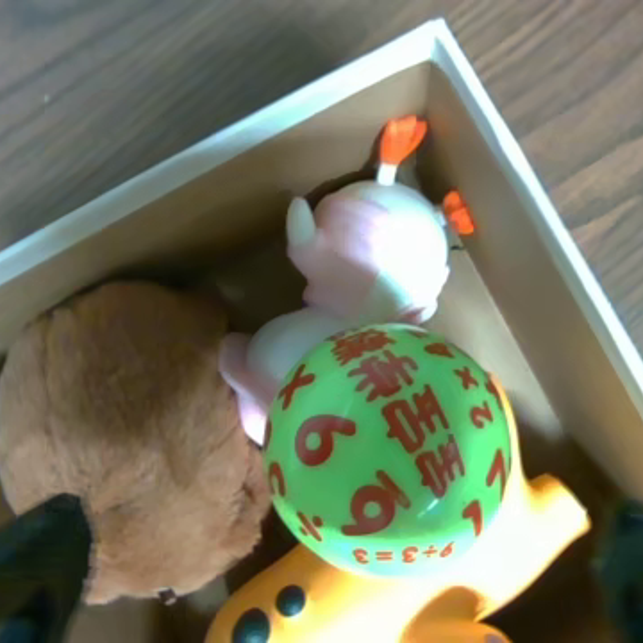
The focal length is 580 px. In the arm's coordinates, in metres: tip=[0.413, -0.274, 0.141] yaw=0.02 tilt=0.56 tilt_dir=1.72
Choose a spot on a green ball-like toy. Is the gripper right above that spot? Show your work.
Green ball-like toy: at (388, 454)
Spot straight below the gripper: (337, 498)
Offset right in the picture ≈ 0.010 m
Offset up in the picture ≈ 0.009 m
Picture right, in the arm's axes = (cos(yaw), sin(yaw)) = (cos(0.02), sin(0.02)) = (1.000, 0.020)
Picture up, in the arm's axes = (-sin(yaw), cos(yaw)) = (-0.020, 1.000)
Move = offset right × picture right + offset up × picture up = 0.010 × (1.000, 0.020) + 0.009 × (-0.020, 1.000) = (0.010, 0.009) m
Goal = tip + move = (0.413, -0.274) + (0.010, 0.009) = (0.423, -0.265) m
Length of the move = √(0.010² + 0.009²) = 0.013 m
Lined up (within 0.02 m)? 0.013 < 0.02, so yes
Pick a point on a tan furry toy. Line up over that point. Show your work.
Tan furry toy: at (118, 431)
Spot straight below the gripper: (337, 498)
Offset right in the picture ≈ -0.064 m
Offset up in the picture ≈ 0.008 m
Picture right, in the arm's axes = (cos(yaw), sin(yaw)) = (cos(0.02), sin(0.02)) = (1.000, 0.020)
Picture up, in the arm's axes = (-sin(yaw), cos(yaw)) = (-0.020, 1.000)
Move = offset right × picture right + offset up × picture up = -0.064 × (1.000, 0.020) + 0.008 × (-0.020, 1.000) = (-0.064, 0.007) m
Goal = tip + move = (0.413, -0.274) + (-0.064, 0.007) = (0.349, -0.267) m
Length of the move = √((-0.064)² + 0.007²) = 0.064 m
Lined up already (within 0.02 m)? 0.064 ≥ 0.02, so no
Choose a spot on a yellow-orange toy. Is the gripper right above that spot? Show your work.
Yellow-orange toy: at (308, 604)
Spot straight below the gripper: (337, 498)
Offset right in the picture ≈ -0.012 m
Offset up in the picture ≈ -0.043 m
Picture right, in the arm's axes = (cos(yaw), sin(yaw)) = (cos(0.02), sin(0.02)) = (1.000, 0.020)
Picture up, in the arm's axes = (-sin(yaw), cos(yaw)) = (-0.020, 1.000)
Move = offset right × picture right + offset up × picture up = -0.012 × (1.000, 0.020) + (-0.043) × (-0.020, 1.000) = (-0.011, -0.043) m
Goal = tip + move = (0.413, -0.274) + (-0.011, -0.043) = (0.402, -0.317) m
Length of the move = √((-0.011)² + (-0.043)²) = 0.044 m
Lined up (within 0.02 m)? 0.044 ≥ 0.02, so no
